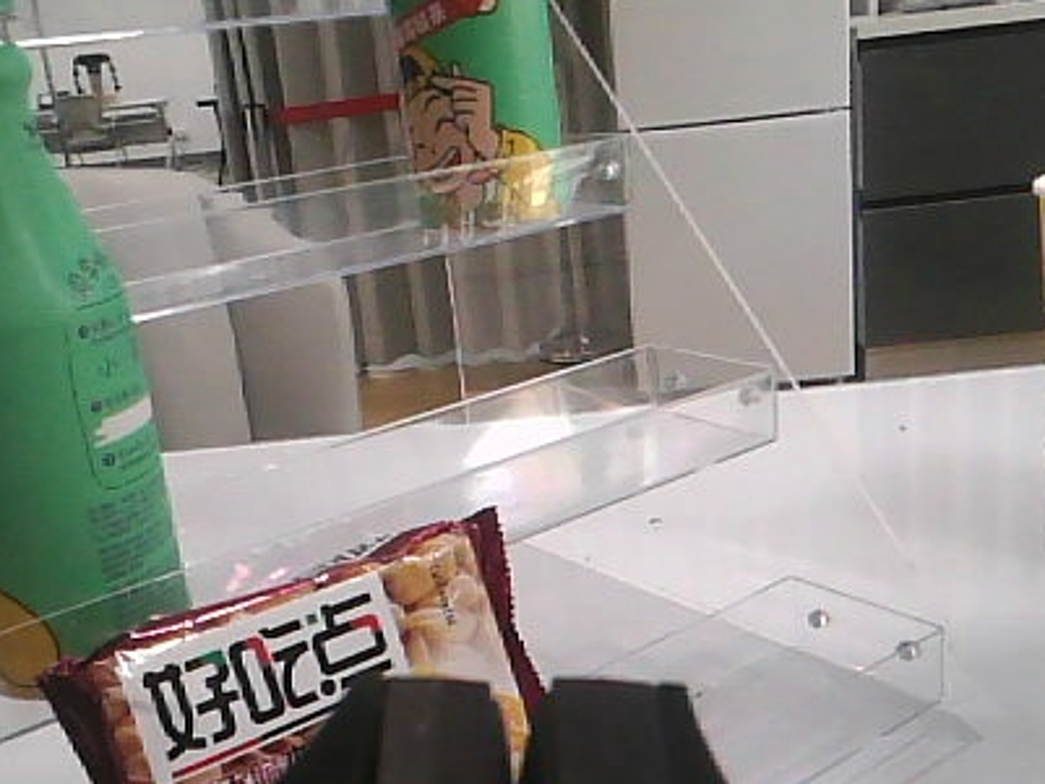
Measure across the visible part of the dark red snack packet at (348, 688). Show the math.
Physical size: about 13.1 cm
Edge pixels: (91, 779), (514, 630)
Size in the image = sqrt((514 - 91)^2 + (779 - 630)^2) = 448 px
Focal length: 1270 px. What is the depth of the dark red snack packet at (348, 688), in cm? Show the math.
Depth = focal length * physical size / size in the image = 1270 * 13.1 / 448 = 37.1 cm
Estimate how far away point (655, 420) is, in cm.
49.5
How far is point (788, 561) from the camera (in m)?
0.654
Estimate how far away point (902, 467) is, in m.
0.756
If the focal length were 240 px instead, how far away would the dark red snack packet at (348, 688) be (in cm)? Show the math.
Depth = focal length * physical size / size in the image = 240 * 13.1 / 448 = 7.0 cm
